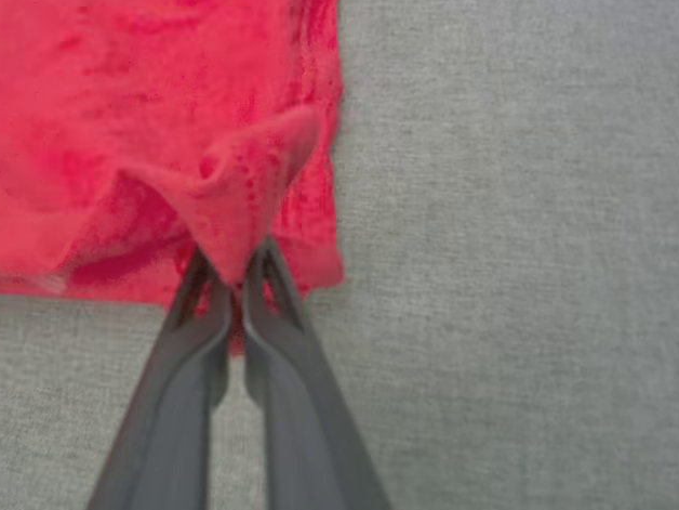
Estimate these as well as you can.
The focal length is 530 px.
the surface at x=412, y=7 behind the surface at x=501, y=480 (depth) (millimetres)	53
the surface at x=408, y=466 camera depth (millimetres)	169
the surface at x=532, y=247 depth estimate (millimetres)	189
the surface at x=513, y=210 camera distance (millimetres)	193
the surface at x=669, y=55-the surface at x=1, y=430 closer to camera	surface at x=1, y=430
